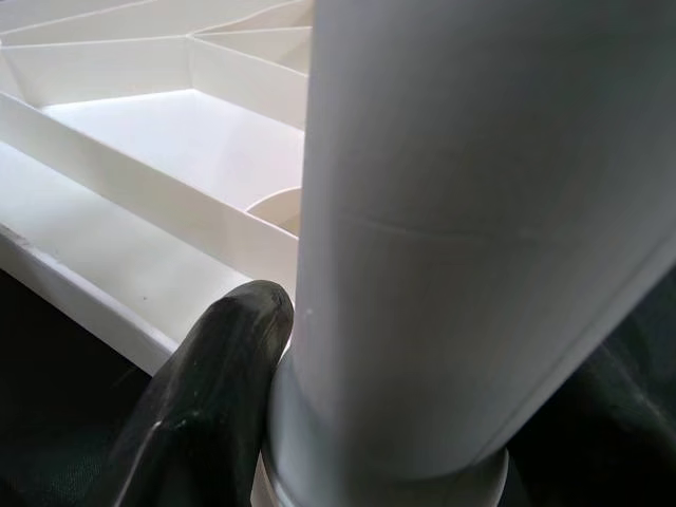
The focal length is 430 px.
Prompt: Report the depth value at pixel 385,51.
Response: 5 cm

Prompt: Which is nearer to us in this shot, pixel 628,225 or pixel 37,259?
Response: pixel 628,225

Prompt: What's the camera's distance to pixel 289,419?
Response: 7 cm

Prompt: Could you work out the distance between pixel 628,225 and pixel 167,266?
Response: 16 cm

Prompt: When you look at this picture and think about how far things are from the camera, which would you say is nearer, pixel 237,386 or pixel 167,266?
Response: pixel 237,386

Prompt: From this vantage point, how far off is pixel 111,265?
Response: 17 cm

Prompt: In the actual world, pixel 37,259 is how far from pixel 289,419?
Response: 11 cm

